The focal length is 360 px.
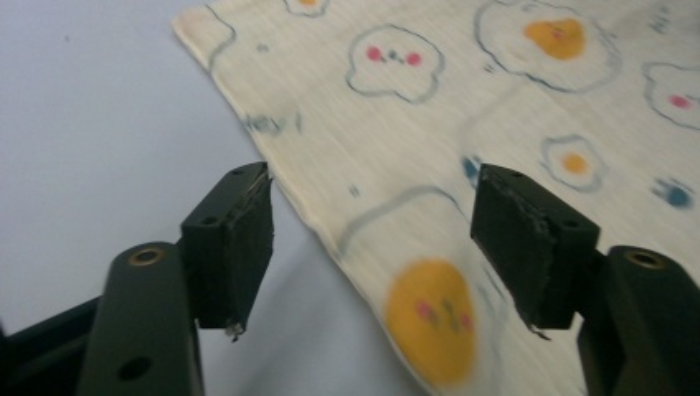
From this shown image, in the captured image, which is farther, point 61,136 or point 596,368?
point 61,136

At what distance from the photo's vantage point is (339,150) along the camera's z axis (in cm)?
16.3

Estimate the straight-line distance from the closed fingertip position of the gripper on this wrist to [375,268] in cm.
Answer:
3.7

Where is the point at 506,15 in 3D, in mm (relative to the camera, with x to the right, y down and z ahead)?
(96, -112, 218)

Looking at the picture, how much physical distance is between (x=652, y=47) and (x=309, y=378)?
0.866 feet

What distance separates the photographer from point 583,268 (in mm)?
74

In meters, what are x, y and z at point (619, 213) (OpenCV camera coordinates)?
(0.120, 0.007, 0.159)

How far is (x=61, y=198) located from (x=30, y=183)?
1.6 cm

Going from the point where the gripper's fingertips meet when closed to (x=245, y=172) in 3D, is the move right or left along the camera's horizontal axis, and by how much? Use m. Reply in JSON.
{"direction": "left", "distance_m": 0.039}

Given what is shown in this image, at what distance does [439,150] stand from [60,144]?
0.551 feet

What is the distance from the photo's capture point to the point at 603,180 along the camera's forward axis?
16.7 centimetres

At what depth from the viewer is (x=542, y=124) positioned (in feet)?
0.591

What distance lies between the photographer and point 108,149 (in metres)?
0.155

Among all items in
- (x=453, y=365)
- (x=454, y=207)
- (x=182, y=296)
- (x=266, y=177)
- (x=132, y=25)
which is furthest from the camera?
(x=132, y=25)

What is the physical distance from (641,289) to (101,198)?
17.2cm

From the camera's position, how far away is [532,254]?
80 millimetres

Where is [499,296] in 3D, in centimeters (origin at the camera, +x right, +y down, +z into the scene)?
(5.8, 3.8, 13.8)

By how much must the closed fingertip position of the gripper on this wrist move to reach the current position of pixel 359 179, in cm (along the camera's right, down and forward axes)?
(-0.6, -1.0, 4.5)

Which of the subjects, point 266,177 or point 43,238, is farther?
point 43,238

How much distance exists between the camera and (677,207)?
16.3 cm

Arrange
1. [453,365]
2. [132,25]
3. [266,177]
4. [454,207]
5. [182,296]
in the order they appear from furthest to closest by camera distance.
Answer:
[132,25], [454,207], [453,365], [266,177], [182,296]

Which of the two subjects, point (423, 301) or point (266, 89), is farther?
point (266, 89)

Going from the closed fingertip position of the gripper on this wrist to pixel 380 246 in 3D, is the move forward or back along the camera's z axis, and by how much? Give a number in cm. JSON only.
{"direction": "forward", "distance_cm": 3.2}

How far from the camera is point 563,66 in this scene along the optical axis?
0.659 feet

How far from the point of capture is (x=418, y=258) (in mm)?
142

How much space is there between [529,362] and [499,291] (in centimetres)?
2.6

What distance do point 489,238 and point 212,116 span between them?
13.3cm
